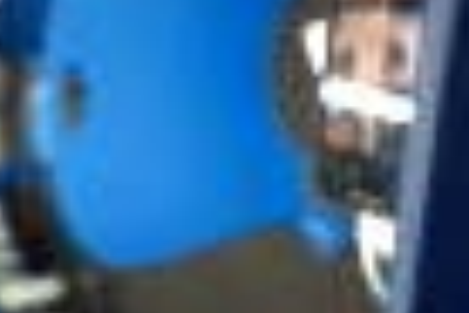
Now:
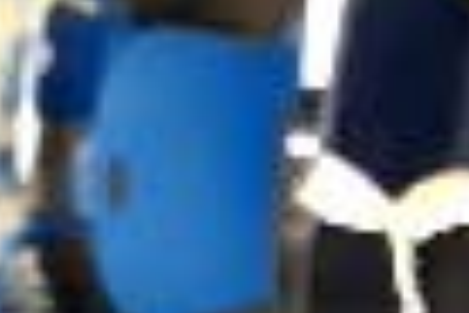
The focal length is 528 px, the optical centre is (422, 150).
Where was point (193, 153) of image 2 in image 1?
[173, 61]
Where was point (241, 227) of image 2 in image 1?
[235, 149]
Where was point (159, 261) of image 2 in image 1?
[136, 196]
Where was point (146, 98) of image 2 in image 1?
[112, 1]
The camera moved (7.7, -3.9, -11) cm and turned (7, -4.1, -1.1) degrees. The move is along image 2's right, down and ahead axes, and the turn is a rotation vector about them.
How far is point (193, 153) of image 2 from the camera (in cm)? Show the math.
Same point in image 1: (173, 61)
Lens distortion: too large to triangulate
Depth by eye ≈ 69.5 cm
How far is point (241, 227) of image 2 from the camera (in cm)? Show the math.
Same point in image 1: (235, 149)
Lens distortion: too large to triangulate
Depth by eye ≈ 68.6 cm
